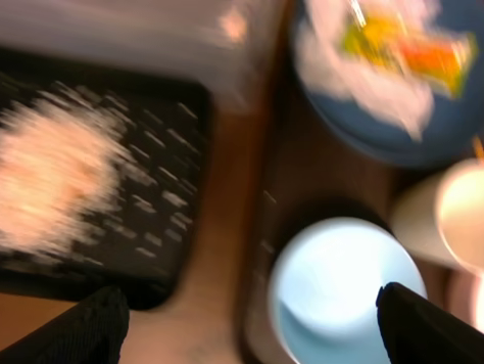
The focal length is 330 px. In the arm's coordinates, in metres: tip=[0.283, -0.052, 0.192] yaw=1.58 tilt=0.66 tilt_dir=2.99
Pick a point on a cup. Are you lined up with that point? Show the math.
Cup: pixel (464, 223)
Spot straight below the gripper: (219, 267)
Error right in the image: about 0.198 m
Error up in the image: about 0.038 m
Image right, in the arm's axes = (cos(yaw), sin(yaw)) = (cos(1.58), sin(1.58)) = (-0.009, 1.000)
Image up, in the arm's axes = (-sin(yaw), cos(yaw)) = (-1.000, -0.009)
Move = error right * image right + error up * image up = 0.198 * (-0.009, 1.000) + 0.038 * (-1.000, -0.009) = (-0.040, 0.198) m
Goal = tip + move = (0.283, -0.052) + (-0.040, 0.198) = (0.243, 0.146) m
Distance to move = sqrt((-0.040)^2 + 0.198^2) = 0.202 m
Lined up (within 0.02 m)? 0.202 >= 0.02, so no
